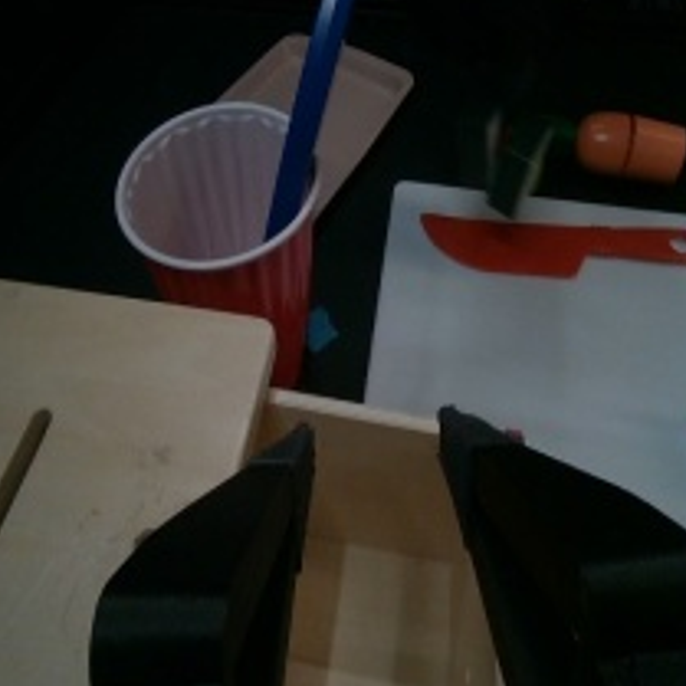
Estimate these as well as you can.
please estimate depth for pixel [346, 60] Roughly 47.4 centimetres
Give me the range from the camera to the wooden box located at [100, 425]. Roughly 16.6 centimetres
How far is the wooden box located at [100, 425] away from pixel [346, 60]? Roughly 38.5 centimetres
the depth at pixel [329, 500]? Roughly 21.9 centimetres
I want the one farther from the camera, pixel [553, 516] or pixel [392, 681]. Pixel [392, 681]
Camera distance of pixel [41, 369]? Roughly 17.9 centimetres
